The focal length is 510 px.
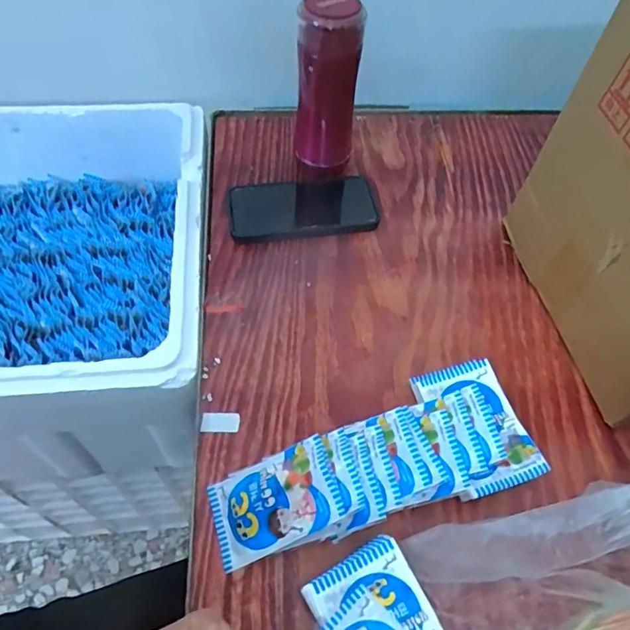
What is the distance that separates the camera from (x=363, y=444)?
0.397 m

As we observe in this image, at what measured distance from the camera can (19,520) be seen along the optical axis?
83.4 centimetres

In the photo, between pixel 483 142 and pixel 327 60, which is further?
pixel 483 142

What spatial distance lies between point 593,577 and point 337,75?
0.500m

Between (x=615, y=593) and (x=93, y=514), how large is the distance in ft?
2.549

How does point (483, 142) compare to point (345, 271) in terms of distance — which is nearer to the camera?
point (345, 271)

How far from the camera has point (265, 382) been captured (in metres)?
0.466

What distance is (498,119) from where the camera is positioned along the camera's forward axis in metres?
0.706

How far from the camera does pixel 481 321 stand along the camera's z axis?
0.513 metres

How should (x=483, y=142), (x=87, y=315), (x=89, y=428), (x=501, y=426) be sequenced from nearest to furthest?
(x=501, y=426), (x=89, y=428), (x=87, y=315), (x=483, y=142)

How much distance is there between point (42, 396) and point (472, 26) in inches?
28.54

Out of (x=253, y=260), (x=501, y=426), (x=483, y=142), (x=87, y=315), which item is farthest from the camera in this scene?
(x=483, y=142)

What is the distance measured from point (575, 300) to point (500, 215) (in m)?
0.171

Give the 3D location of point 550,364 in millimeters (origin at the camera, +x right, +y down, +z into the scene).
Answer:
(228, 48, 492)

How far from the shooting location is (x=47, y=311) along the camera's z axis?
0.609 meters

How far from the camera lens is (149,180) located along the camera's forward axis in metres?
0.745

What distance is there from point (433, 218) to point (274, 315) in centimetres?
22.8

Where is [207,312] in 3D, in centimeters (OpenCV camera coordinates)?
(-10.8, -0.3, 50.8)

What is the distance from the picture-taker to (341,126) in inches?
23.08

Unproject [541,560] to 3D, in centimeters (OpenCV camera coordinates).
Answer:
(14.4, 15.6, 32.2)

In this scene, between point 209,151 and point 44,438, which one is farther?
point 209,151

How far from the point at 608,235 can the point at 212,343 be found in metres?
0.359

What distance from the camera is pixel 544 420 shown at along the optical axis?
45.6 centimetres
